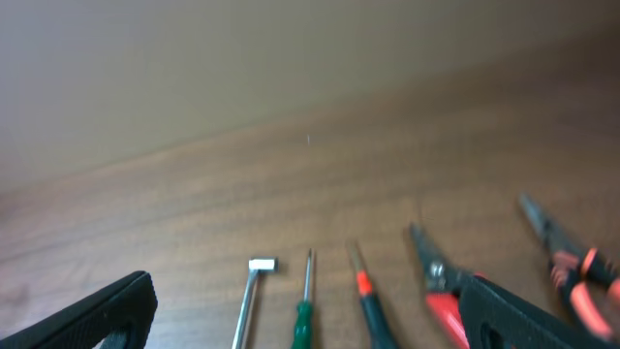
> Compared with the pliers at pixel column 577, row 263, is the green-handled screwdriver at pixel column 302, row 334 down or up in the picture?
down
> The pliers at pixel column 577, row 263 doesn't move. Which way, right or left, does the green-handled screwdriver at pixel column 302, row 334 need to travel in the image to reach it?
right
